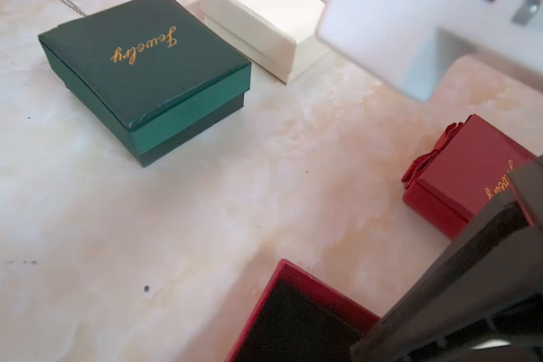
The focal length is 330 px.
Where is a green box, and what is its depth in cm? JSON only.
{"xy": [146, 68], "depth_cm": 18.1}
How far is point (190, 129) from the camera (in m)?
0.200
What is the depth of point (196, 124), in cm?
20.1
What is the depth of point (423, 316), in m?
0.089
